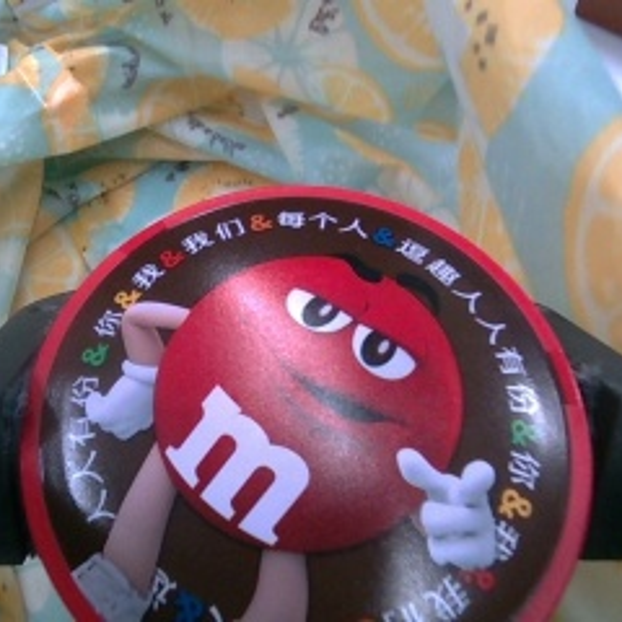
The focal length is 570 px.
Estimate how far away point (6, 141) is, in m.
0.174
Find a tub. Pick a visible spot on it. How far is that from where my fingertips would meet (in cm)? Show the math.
Where the fingertips would meet: pixel (292, 343), depth ≈ 11.2 cm
Tub: pixel (309, 415), depth ≈ 6.9 cm
Forward = object depth - fingertip depth = 6.9 - 11.2 = -4.3 cm
Right of the fingertips ≈ -0.1 cm
Down from the fingertips ≈ 0.6 cm
Total distance = √(forward² + right² + down²) = √((-4.3)² + (-0.1)² + 0.6²) = 4.3 cm
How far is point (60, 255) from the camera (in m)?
0.214
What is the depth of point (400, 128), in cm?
17.6
